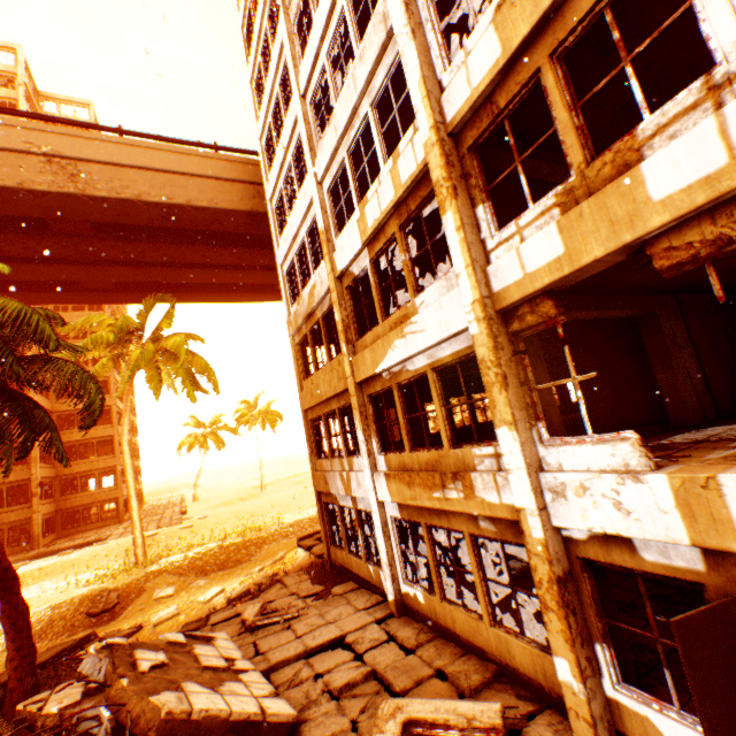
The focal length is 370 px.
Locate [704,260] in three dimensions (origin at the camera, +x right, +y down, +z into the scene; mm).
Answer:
(3108, -994, 3400)

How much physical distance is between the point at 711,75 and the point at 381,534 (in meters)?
9.29

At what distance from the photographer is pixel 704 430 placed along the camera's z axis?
6113 mm

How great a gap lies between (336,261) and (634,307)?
6967 millimetres

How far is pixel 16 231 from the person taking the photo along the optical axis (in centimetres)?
1717

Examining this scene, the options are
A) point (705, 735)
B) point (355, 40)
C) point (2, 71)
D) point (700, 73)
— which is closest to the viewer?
point (705, 735)

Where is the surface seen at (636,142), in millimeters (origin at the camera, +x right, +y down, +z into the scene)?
(2718, -2287, 3725)

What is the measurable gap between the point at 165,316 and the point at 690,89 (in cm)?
2396

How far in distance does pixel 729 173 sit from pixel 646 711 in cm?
559

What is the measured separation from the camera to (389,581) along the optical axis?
895 centimetres

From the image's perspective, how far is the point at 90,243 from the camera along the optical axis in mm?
18641

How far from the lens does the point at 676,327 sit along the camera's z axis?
25.2 feet

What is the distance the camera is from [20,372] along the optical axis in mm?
9609

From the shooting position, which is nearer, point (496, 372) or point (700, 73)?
point (496, 372)

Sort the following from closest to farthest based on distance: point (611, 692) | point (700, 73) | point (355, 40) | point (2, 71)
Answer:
point (611, 692)
point (700, 73)
point (355, 40)
point (2, 71)

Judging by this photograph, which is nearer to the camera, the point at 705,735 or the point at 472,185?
the point at 705,735

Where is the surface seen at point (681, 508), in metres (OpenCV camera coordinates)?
(3.04, 1.37, 3.57)

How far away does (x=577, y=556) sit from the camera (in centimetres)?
477

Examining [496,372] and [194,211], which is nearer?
[496,372]

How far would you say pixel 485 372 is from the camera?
541 cm

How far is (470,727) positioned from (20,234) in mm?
24184

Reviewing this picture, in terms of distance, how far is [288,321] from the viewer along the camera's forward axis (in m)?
14.8

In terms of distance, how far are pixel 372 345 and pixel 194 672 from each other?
22.7 ft
